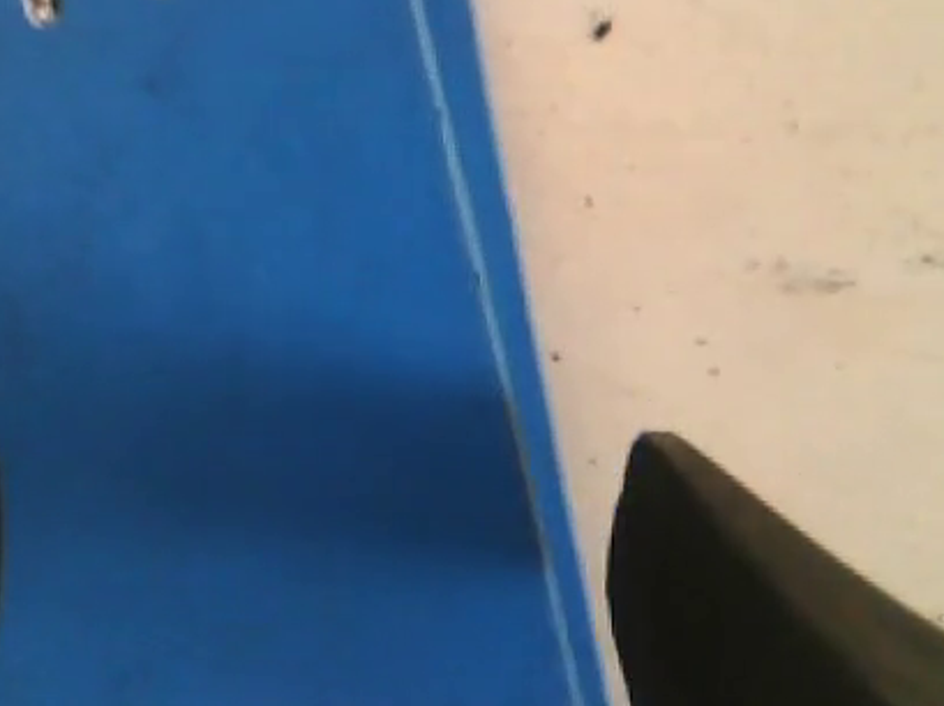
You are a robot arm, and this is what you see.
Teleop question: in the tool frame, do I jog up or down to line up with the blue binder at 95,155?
up
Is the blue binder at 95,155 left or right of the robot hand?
left
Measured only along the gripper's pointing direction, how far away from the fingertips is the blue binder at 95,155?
4.3 centimetres
